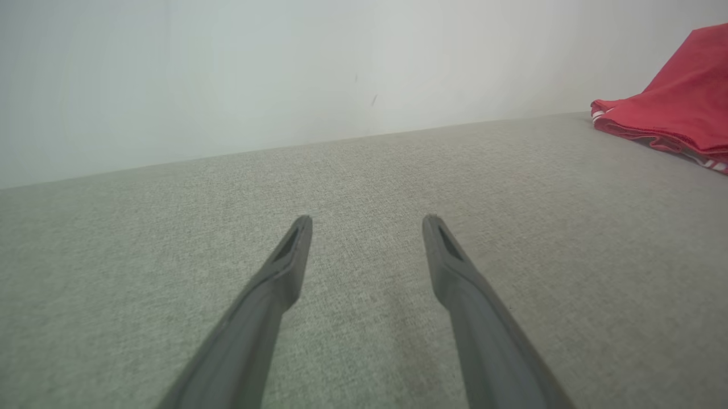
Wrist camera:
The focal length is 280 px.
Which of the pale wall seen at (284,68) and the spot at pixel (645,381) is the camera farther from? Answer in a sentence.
That would be the pale wall seen at (284,68).
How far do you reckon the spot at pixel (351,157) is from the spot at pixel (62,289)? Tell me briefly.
Somewhere around 20.3 centimeters.
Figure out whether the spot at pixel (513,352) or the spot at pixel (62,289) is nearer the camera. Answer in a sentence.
The closer one is the spot at pixel (513,352).
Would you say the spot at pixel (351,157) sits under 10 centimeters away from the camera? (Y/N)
N
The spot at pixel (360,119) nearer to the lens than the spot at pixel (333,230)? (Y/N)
N
